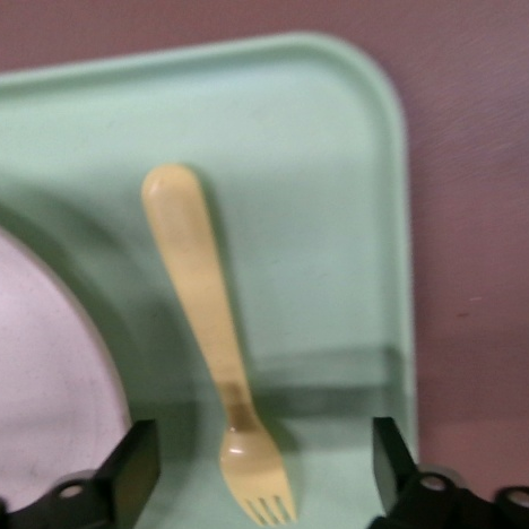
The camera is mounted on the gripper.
- Please report the left/right offset of the fork located at (205,305) from the gripper. Give it in centimetres.
- Left: 2.2 centimeters.
- For the tool to point directly at the fork located at (205,305), does it move up or down in the camera picture?
- Up.
